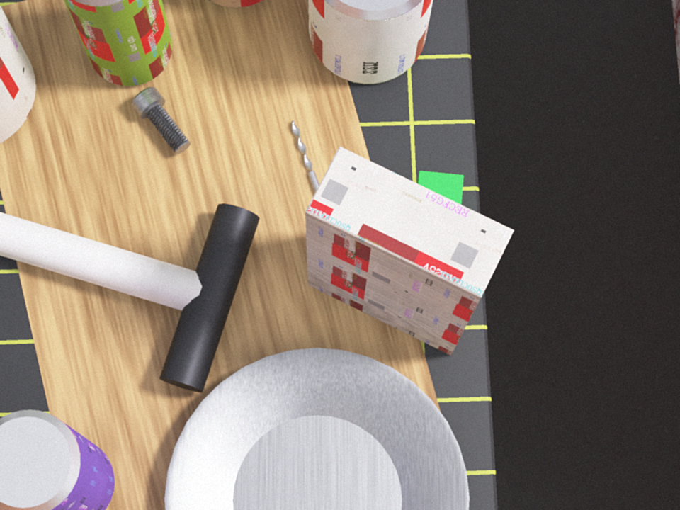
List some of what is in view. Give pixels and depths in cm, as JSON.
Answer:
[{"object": "hammer", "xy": [153, 280], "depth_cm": 85.9}, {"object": "bolt", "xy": [160, 118], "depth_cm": 89.5}]

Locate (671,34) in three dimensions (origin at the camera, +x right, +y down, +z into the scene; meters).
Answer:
(0.406, -0.270, 1.791)

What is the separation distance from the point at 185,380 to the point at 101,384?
0.06 m

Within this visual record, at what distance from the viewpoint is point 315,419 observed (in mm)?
863

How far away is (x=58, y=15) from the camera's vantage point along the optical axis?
92.4 centimetres

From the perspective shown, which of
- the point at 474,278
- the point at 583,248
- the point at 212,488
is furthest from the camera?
the point at 583,248

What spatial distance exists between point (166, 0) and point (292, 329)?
8.95 inches

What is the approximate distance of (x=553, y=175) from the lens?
1.75 m

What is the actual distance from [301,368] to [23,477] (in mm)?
195

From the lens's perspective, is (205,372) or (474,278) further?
(205,372)

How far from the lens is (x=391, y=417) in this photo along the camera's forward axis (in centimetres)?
85.7

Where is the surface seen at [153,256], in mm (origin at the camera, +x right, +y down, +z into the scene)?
(-113, 1, 888)

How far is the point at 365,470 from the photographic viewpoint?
85.6cm

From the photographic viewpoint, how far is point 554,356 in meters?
1.70

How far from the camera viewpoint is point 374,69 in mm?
887

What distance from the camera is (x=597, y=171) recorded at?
68.87 inches

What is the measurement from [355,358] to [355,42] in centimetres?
18.4

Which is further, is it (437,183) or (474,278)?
(437,183)
